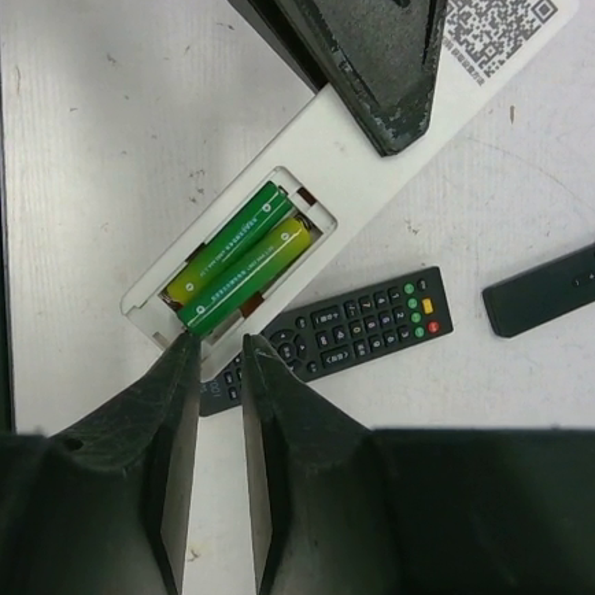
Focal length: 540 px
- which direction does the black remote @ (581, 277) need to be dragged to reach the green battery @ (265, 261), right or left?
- Left.
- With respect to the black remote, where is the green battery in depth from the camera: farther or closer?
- Closer.
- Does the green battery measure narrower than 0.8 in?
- Yes.
